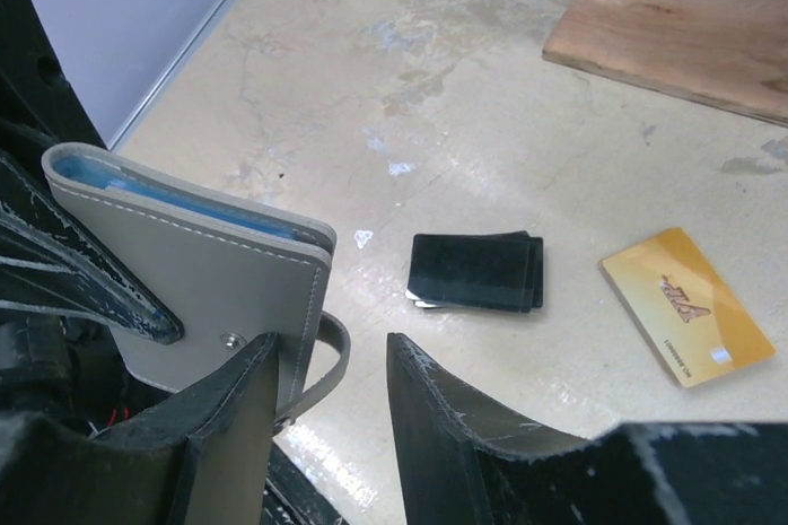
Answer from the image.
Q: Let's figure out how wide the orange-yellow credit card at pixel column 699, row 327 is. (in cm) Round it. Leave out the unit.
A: 6
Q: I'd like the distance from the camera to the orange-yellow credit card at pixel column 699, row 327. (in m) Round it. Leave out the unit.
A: 0.30
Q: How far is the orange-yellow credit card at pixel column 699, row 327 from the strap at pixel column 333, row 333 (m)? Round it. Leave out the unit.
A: 0.27
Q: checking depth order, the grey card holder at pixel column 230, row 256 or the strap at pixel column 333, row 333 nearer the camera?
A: grey card holder
